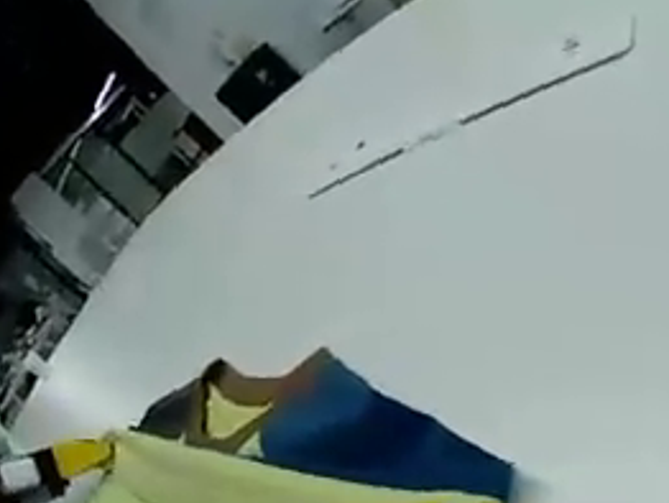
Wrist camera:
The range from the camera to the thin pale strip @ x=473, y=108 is 33.4 cm.
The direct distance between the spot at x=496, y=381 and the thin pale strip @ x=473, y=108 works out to 22.0 cm.
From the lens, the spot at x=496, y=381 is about 16.6 cm away.
